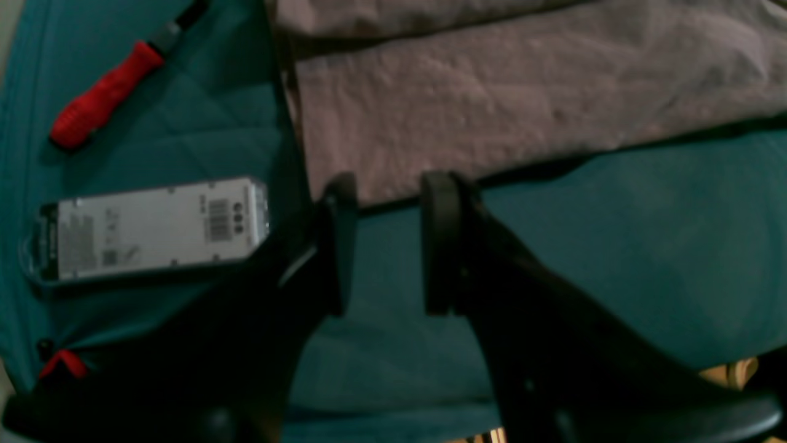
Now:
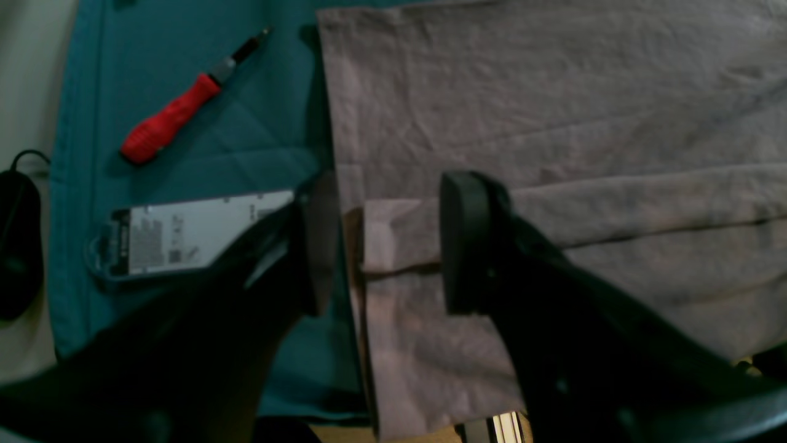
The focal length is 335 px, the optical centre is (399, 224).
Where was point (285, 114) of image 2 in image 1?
[242, 88]
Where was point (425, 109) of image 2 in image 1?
[404, 80]
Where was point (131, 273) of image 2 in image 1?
[62, 278]
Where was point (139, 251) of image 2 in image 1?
[69, 252]
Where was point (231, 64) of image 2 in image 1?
[175, 30]
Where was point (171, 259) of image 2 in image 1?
[105, 262]
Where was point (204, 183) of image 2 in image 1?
[148, 171]
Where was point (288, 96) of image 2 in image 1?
[244, 67]
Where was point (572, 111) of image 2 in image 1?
[575, 81]
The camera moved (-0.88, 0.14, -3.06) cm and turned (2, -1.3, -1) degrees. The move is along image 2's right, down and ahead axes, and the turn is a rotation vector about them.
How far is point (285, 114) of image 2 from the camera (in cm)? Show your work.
Same point in image 1: (242, 88)
Lens distortion: small
With the camera's turn undone = (242, 88) rotated by (-2, 1.3, 1) degrees = (255, 100)
Disparity in x = 255 - 285 = -30 px
Pixels from centre = 255 - 399 = -144 px
Depth = (focal length * move right - pixels from centre * move ahead) / disparity = (335 * (-0.88) - (-144) * (-3.06)) / (-30) = (-294.8 - 440.64) / (-30) = -735.44 / (-30) = 24.5 cm
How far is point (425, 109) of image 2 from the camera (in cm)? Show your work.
Same point in image 1: (404, 80)
Lens distortion: small
With the camera's turn undone = (404, 80) rotated by (-2, 1.3, 1) degrees = (414, 94)
Disparity in y = 94 - 109 = -15 px
Pixels from centre = 94 - 224 = -130 px
Depth = (focal length * move down - pixels from centre * move ahead) / disparity = (335 * 0.14 - (-130) * (-3.06)) / (-15) = (46.9 - 397.8) / (-15) = -350.9 / (-15) = 23.4 cm
